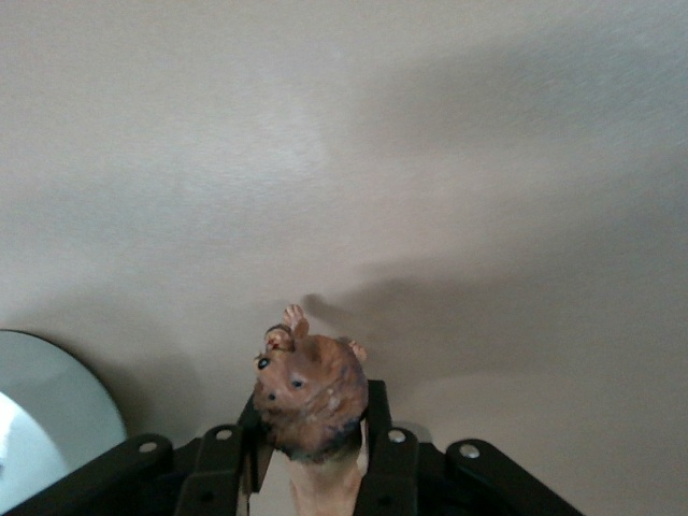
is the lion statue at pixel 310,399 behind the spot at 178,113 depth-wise No
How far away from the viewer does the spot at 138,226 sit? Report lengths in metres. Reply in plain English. The estimated depth of the spot at 138,226 from the camera is 0.191 metres.
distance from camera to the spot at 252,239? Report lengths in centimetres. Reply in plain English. Measured from the camera, the spot at 252,239 is 18.5 centimetres away.
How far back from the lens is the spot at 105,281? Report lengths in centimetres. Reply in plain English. The depth of the spot at 105,281 is 20.2 centimetres.
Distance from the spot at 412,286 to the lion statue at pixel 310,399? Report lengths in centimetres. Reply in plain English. From the lion statue at pixel 310,399 to the spot at 412,286 it is 8.4 centimetres.
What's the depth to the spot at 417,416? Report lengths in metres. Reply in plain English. The spot at 417,416 appears at a camera distance of 0.198 metres.
